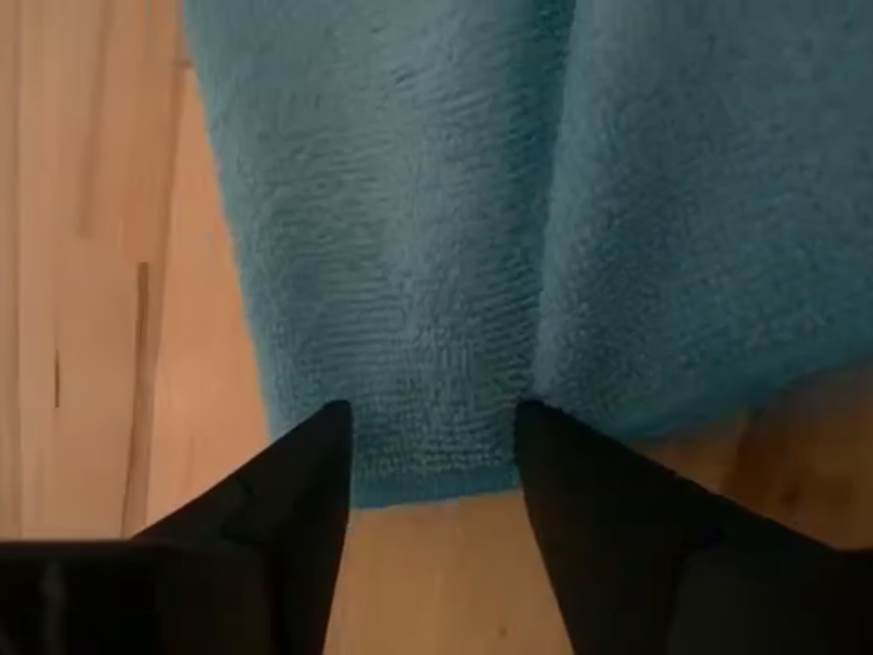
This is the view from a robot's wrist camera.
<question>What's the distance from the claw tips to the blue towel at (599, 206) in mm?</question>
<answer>The blue towel lies roughly 48 millimeters from the fingertips.</answer>
